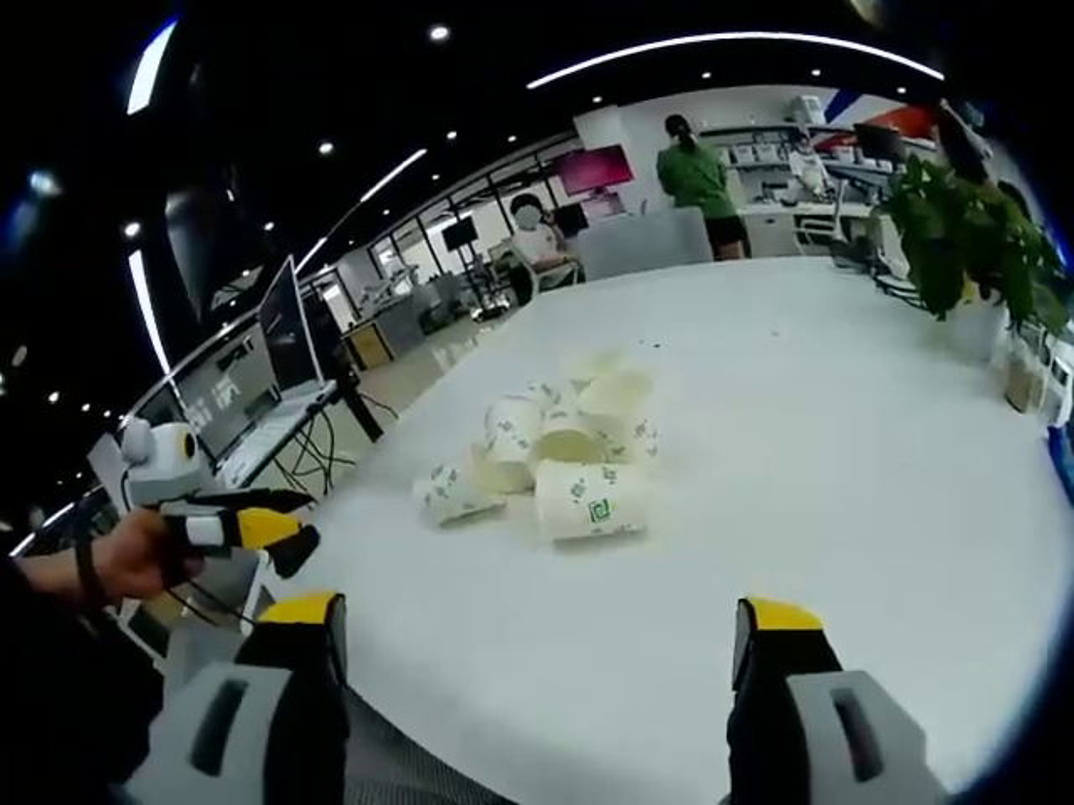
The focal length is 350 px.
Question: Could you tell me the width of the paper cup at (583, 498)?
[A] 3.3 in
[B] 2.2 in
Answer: [B] 2.2 in

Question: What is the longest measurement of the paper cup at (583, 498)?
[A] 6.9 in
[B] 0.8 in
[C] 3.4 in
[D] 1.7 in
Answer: [C] 3.4 in

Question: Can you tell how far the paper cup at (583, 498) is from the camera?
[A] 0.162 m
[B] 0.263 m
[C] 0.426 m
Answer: [B] 0.263 m

